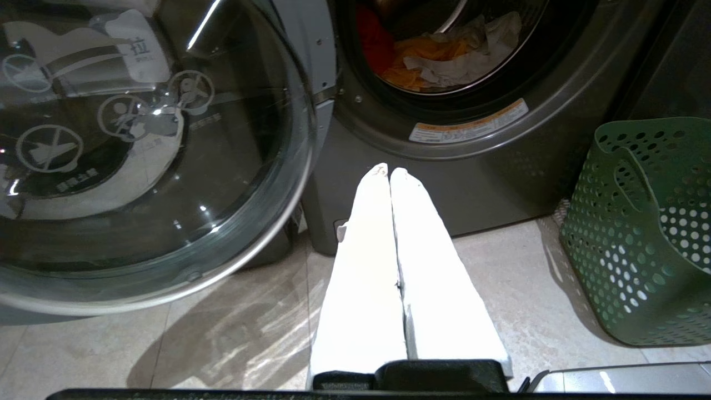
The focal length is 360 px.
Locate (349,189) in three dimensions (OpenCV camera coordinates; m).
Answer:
(-0.011, -0.031, 0.744)

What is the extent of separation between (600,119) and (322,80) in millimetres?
606

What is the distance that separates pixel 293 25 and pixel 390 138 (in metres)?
0.306

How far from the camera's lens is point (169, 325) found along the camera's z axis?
0.830m

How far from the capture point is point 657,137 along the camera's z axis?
29.99 inches

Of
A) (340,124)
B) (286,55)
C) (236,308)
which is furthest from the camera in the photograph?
(236,308)

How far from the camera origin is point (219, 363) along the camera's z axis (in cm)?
76.5

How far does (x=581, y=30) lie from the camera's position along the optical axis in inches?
24.65

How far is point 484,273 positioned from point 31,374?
3.381ft

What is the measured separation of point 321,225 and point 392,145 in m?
0.252

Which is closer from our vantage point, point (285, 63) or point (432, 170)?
point (285, 63)

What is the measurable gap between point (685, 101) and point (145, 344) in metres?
1.245

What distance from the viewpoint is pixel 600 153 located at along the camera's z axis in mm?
685

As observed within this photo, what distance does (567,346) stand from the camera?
2.410ft

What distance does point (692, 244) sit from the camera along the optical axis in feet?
2.546

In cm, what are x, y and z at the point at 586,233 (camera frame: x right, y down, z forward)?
(49.1, 6.1, 76.5)

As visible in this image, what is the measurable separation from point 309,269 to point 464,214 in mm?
401

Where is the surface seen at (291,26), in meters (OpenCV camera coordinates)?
(-0.077, -0.217, 0.439)

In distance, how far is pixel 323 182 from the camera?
28.42 inches

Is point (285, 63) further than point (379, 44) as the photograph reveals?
No

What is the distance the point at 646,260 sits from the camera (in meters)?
0.589

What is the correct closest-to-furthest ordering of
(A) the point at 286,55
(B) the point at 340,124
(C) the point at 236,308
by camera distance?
(A) the point at 286,55
(B) the point at 340,124
(C) the point at 236,308
